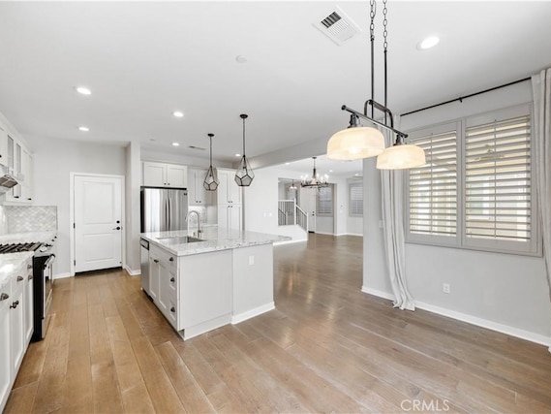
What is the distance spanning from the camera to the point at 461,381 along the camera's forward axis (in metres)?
1.94

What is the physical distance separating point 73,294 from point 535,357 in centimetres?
566

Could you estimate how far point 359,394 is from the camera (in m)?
1.79

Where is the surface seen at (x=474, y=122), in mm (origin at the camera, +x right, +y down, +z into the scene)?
(2285, -971, 2862)

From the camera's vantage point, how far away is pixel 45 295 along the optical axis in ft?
8.77

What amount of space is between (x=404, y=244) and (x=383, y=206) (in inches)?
23.3

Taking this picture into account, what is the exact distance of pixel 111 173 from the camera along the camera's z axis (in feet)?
16.6

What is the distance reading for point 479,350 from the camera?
2348 mm

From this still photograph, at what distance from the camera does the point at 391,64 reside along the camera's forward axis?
226cm

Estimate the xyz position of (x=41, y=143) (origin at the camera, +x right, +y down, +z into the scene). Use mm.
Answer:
(-4319, -1159, 4386)

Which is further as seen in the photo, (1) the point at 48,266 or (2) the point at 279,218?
(2) the point at 279,218

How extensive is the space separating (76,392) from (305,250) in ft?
20.0

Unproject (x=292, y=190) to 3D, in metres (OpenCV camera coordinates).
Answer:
(0.78, -0.75, 11.13)

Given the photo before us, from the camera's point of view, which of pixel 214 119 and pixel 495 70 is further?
pixel 214 119

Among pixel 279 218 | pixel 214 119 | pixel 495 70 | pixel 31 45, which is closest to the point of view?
pixel 31 45

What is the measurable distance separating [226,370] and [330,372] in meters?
0.87

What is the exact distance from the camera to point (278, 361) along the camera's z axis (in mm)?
2155

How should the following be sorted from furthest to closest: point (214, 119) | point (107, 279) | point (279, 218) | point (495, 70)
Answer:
point (279, 218) → point (107, 279) → point (214, 119) → point (495, 70)

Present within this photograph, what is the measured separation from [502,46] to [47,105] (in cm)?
481

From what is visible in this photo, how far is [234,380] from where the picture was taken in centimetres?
191

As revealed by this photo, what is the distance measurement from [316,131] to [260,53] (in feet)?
7.70

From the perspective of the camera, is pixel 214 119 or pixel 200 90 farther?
pixel 214 119

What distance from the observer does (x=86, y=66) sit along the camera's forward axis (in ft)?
7.20
